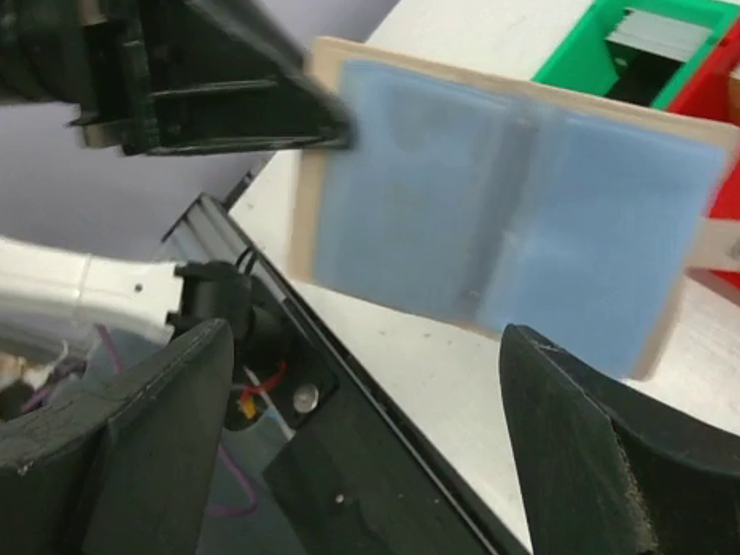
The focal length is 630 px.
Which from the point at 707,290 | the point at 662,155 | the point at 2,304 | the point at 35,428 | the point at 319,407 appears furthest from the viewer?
the point at 319,407

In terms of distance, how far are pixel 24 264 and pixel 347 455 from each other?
32.8 centimetres

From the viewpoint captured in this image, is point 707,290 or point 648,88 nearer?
point 707,290

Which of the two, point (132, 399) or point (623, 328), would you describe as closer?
point (132, 399)

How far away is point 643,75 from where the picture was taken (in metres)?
0.546

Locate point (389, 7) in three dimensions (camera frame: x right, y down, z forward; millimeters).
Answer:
(26, -365, 831)

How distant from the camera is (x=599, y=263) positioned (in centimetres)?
22.2

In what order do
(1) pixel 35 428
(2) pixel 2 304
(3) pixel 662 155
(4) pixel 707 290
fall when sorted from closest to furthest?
(1) pixel 35 428, (3) pixel 662 155, (4) pixel 707 290, (2) pixel 2 304

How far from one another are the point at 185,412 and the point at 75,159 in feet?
2.415

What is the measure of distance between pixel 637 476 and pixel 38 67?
0.873 ft

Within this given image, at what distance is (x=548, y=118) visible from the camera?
0.210 metres

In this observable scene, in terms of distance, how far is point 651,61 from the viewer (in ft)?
1.701

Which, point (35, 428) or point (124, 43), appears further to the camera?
point (124, 43)

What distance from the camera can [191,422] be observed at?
118mm

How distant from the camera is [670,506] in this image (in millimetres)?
66

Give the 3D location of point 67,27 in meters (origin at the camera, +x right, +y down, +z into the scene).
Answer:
(-0.110, -0.091, 0.225)

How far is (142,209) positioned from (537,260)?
715mm

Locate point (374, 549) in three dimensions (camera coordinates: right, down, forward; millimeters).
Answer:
(4, 233, 544)

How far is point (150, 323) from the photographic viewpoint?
557mm

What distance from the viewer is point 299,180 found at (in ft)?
0.818

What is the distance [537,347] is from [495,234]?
0.366ft

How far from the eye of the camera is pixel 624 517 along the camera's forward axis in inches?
3.07

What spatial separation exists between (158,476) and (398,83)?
0.527 ft
